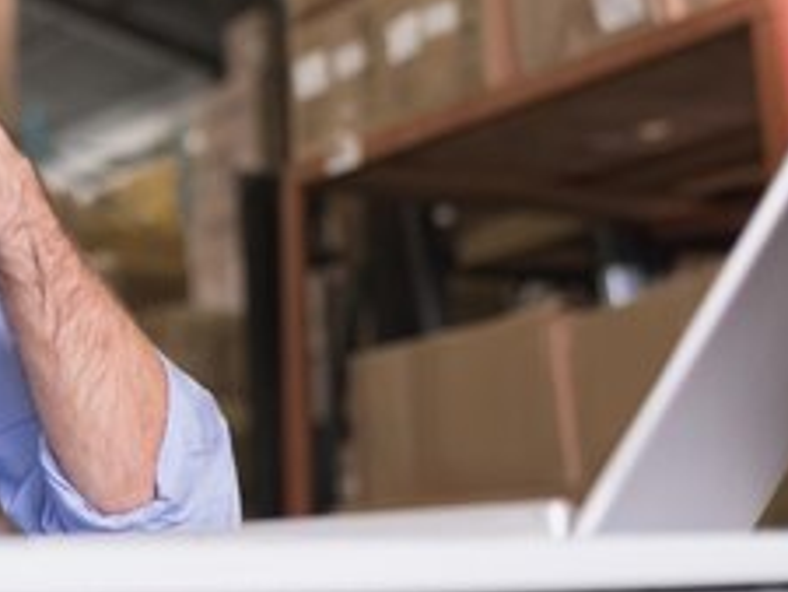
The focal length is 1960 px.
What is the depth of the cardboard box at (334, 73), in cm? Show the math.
Edges: (343, 2), (343, 162)
Actual size ≈ 24.0 cm
Apparent size = 162 - 2 = 160 px
Depth = focal length × actual size / apparent size = 1960 × 24.0 / 160 = 294.0 cm
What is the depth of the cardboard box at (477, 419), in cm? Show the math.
Edges: (348, 407), (574, 407)
Actual size ≈ 30.6 cm
Apparent size = 574 - 348 = 226 px
Depth = focal length × actual size / apparent size = 1960 × 30.6 / 226 = 265.4 cm
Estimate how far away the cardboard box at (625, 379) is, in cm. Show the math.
Edges: (715, 259), (582, 488)
Actual size ≈ 32.5 cm
Apparent size = √((715 - 582)² + (488 - 259)²) = 265 px
Depth = focal length × actual size / apparent size = 1960 × 32.5 / 265 = 240.4 cm
